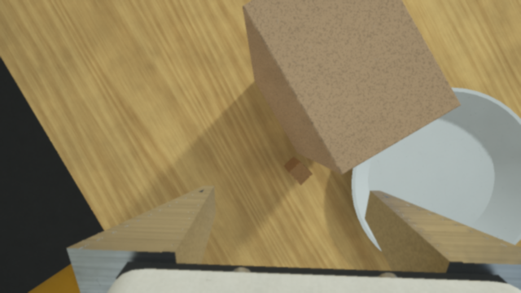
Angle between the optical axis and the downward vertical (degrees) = 3
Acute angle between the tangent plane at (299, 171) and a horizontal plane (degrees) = 0
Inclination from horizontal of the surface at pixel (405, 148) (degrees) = 0
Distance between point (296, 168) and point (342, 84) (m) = 0.140
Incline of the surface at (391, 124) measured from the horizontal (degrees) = 0
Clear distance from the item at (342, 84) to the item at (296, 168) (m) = 0.007
